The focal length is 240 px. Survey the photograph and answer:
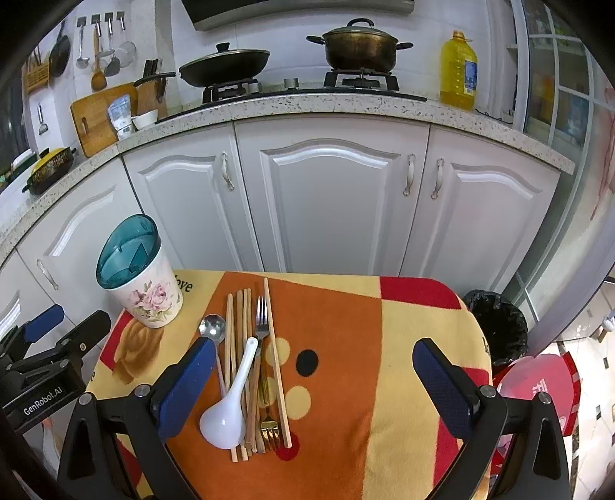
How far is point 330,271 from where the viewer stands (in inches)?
29.79

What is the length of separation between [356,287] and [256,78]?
40.17 inches

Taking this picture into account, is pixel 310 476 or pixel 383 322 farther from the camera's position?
pixel 383 322

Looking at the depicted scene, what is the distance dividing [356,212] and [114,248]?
1.766ft

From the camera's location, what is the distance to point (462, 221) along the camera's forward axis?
52.9 centimetres

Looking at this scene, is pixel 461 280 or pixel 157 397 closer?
pixel 157 397

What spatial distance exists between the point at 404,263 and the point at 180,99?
1291 millimetres

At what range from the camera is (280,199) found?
594mm

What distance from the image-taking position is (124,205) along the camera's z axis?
1.968 ft

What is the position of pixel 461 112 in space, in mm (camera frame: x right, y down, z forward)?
(307, -326, 323)

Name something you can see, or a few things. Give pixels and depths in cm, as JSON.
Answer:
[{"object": "table", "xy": [346, 384], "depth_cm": 25.4}]

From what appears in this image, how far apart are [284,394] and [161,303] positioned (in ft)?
0.71

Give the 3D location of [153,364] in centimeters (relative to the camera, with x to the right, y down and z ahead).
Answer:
(-22.8, 13.3, 27.2)

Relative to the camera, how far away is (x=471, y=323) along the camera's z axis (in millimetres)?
287

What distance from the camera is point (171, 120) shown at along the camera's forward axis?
16.82 inches

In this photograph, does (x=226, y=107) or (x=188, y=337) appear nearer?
(x=188, y=337)

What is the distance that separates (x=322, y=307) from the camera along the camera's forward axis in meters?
0.34

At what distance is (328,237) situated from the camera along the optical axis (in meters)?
0.66
